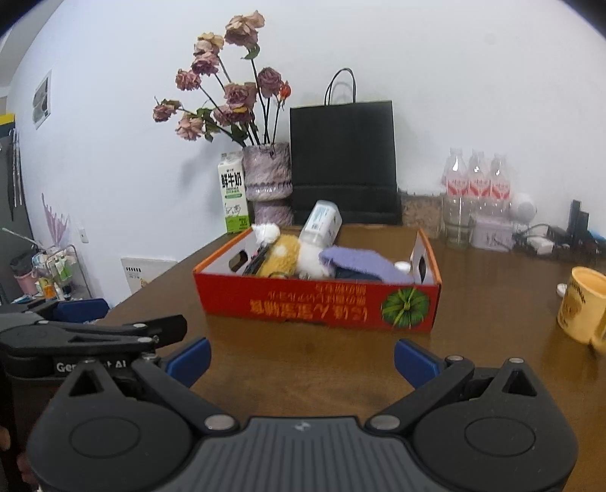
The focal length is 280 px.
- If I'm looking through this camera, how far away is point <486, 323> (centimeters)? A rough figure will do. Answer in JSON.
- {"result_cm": 32}
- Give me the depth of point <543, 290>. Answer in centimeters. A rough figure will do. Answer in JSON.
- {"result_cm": 37}
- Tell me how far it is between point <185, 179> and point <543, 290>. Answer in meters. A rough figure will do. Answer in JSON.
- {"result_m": 1.07}
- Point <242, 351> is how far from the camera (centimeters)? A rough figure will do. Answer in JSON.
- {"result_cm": 33}
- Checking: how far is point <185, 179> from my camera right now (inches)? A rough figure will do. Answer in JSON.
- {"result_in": 36}
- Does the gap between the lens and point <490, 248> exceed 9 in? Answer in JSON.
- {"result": true}
